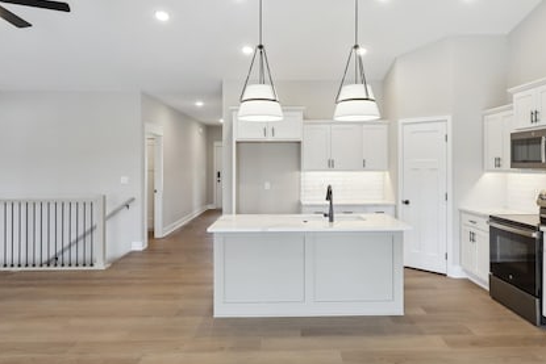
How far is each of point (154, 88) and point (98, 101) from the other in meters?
1.01

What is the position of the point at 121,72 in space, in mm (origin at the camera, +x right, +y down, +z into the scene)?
(-2318, -1694, 5960)

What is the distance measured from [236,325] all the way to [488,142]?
12.1 ft

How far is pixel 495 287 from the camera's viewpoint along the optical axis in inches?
158

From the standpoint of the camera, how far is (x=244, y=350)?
3.09 metres

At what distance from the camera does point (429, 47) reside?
5034mm

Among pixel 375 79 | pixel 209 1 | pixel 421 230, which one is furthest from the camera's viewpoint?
pixel 375 79

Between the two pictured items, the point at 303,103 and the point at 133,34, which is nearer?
the point at 133,34

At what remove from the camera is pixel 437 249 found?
5.04 meters

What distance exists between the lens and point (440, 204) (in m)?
4.96

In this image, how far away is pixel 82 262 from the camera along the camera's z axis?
6.80 metres

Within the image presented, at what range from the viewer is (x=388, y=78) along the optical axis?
19.2ft

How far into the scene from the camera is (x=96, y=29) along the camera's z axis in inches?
189

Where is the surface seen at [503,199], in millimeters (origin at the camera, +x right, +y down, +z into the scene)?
(2951, 212, 4802)

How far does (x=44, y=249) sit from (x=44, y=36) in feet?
12.3

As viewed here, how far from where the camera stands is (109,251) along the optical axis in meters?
6.90

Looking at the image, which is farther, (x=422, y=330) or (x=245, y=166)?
(x=245, y=166)

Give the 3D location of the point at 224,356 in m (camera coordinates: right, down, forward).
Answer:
(-0.36, 1.32, 3.00)

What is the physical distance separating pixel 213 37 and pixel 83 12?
1503 millimetres

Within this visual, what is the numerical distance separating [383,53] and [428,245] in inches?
108

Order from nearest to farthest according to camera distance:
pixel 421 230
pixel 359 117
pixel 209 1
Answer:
pixel 359 117, pixel 209 1, pixel 421 230

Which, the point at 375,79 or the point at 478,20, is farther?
the point at 375,79

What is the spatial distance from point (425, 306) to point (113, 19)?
4.77 metres
